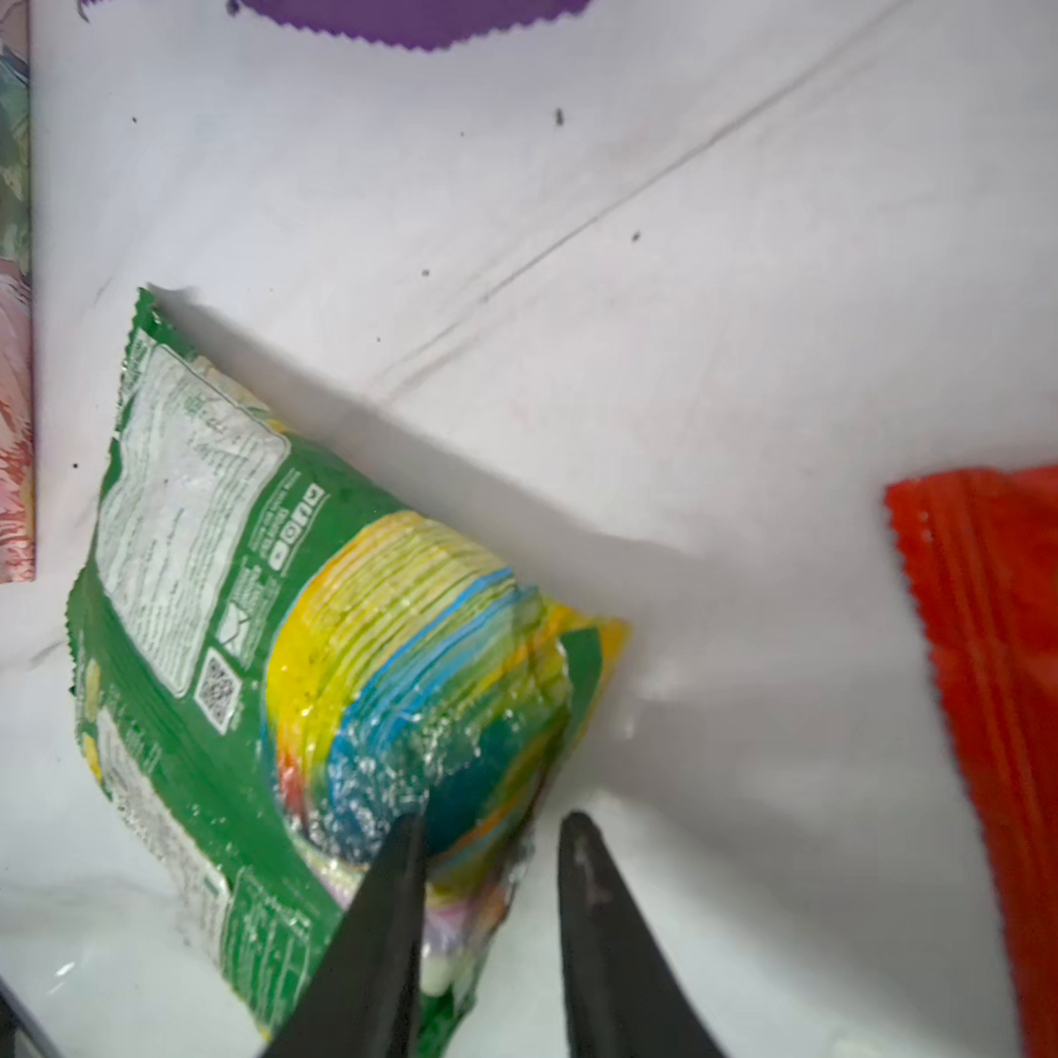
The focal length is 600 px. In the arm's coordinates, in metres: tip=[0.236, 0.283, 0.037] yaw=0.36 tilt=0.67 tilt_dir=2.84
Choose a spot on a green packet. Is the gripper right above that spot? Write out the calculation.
Green packet: at (302, 628)
Spot straight below the gripper: (479, 845)
Offset right in the image ≈ -0.034 m
Offset up in the image ≈ 0.029 m
Image right, in the arm's axes = (cos(yaw), sin(yaw)) = (cos(0.36), sin(0.36)) = (0.936, 0.352)
Image up, in the arm's axes = (-sin(yaw), cos(yaw)) = (-0.352, 0.936)
Move = offset right × image right + offset up × image up = -0.034 × (0.936, 0.352) + 0.029 × (-0.352, 0.936) = (-0.042, 0.015) m
New position = tip + move = (0.236, 0.283) + (-0.042, 0.015) = (0.194, 0.298) m
Length of the move = √((-0.042)² + 0.015²) = 0.045 m
Lined up (within 0.02 m)? 0.045 ≥ 0.02, so no
